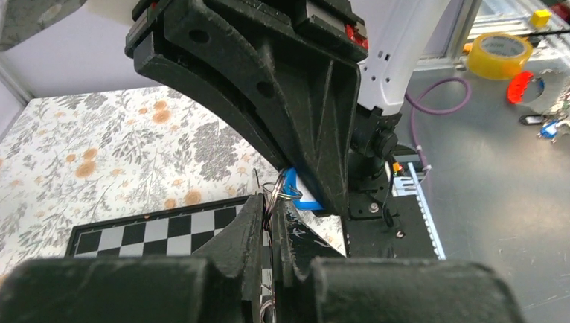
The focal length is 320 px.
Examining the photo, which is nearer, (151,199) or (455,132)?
(151,199)

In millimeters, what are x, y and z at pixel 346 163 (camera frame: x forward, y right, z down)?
(170, 32, 1)

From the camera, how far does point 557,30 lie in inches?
29.94

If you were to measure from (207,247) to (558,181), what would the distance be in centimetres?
61.7

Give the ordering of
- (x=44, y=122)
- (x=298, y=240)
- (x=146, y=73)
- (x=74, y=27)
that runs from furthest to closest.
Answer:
(x=44, y=122) → (x=74, y=27) → (x=146, y=73) → (x=298, y=240)

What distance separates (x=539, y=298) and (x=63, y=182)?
2.527 ft

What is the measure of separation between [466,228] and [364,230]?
0.15 meters

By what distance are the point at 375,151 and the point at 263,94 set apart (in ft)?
1.11

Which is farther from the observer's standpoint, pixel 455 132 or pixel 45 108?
pixel 45 108

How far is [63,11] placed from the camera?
113mm

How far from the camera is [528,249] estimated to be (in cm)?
44.4

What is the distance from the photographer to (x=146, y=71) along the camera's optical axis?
0.13 m

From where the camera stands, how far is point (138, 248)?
46.6 cm

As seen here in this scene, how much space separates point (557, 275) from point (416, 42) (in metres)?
0.35

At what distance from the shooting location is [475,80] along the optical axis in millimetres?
672

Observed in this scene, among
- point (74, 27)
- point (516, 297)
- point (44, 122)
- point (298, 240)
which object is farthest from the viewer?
point (44, 122)

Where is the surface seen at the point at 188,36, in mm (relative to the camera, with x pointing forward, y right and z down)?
(112, -34, -44)

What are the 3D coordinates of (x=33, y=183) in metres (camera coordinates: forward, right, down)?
(0.592, -0.480, 0.042)

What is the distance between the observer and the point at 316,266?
34 mm

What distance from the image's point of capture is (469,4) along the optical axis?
0.64 m

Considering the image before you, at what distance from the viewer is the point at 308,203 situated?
159 millimetres

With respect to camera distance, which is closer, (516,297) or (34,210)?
(516,297)

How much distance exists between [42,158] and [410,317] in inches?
31.14
